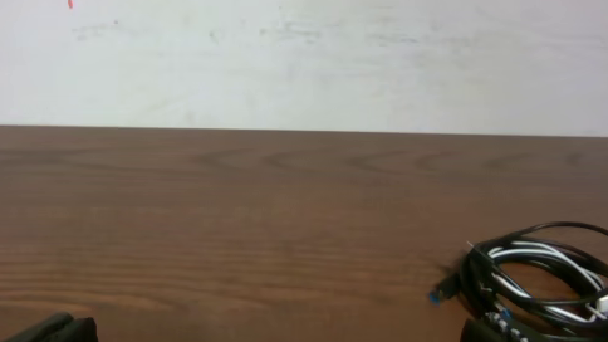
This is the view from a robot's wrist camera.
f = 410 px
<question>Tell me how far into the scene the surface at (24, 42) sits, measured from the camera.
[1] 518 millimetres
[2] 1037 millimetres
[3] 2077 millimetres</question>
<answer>1</answer>
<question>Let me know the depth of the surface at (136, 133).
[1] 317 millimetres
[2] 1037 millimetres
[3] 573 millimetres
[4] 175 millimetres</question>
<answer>3</answer>
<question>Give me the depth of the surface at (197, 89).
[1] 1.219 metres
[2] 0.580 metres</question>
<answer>2</answer>
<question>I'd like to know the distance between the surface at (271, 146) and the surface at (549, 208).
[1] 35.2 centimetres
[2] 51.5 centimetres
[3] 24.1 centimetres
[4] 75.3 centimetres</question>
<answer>1</answer>
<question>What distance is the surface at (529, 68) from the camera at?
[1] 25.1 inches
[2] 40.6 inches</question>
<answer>1</answer>
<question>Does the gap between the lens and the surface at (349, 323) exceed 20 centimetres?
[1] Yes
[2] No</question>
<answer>1</answer>
